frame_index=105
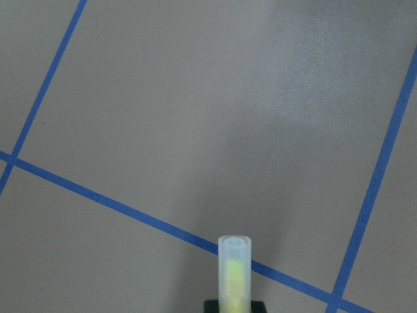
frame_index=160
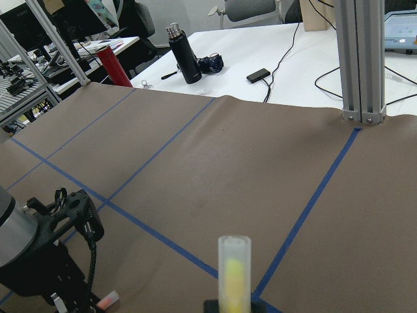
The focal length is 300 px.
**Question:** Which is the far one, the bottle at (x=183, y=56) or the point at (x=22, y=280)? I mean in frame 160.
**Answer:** bottle at (x=183, y=56)

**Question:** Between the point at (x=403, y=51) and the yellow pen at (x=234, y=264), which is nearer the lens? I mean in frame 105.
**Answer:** yellow pen at (x=234, y=264)

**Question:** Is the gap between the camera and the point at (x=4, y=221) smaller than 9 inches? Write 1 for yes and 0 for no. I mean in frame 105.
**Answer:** 0

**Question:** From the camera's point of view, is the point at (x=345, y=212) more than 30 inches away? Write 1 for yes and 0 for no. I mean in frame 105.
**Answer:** 0

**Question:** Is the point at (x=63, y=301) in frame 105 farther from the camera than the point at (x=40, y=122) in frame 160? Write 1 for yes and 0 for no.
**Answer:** 0

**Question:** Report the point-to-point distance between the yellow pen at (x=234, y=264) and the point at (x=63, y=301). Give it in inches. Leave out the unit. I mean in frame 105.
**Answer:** 11.4

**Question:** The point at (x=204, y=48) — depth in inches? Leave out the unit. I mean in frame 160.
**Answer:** 57.7

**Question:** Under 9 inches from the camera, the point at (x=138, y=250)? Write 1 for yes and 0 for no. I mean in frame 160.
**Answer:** 0

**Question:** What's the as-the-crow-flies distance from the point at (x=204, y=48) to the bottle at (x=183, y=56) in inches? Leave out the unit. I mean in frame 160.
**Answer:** 14.0

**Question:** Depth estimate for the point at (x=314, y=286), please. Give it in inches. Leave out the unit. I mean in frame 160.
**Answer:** 14.9

